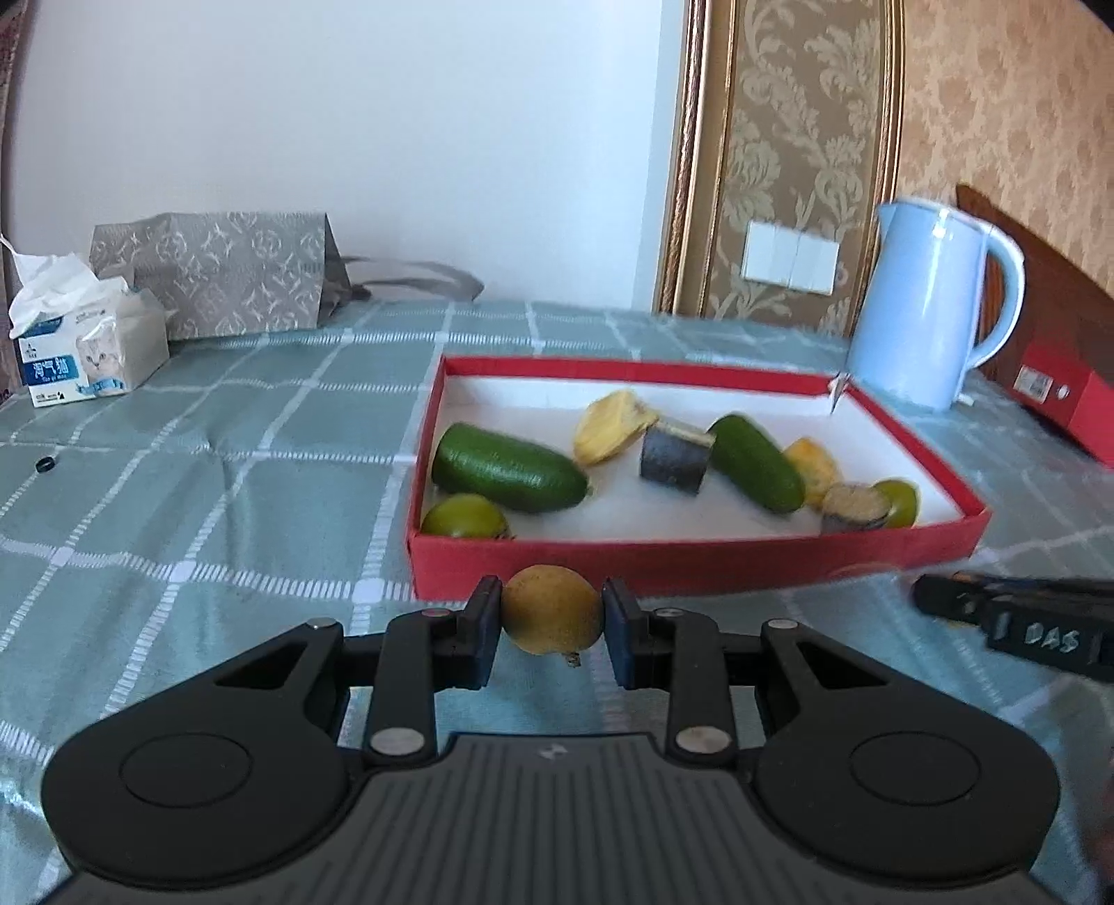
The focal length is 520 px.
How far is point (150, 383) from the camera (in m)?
0.35
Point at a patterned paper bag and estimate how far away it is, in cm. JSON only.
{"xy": [216, 272], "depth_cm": 41.4}
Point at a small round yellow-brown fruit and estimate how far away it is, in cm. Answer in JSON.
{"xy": [552, 610], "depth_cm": 13.6}
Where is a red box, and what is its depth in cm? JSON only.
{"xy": [627, 557], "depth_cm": 18.7}
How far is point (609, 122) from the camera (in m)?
0.66
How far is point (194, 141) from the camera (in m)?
0.56
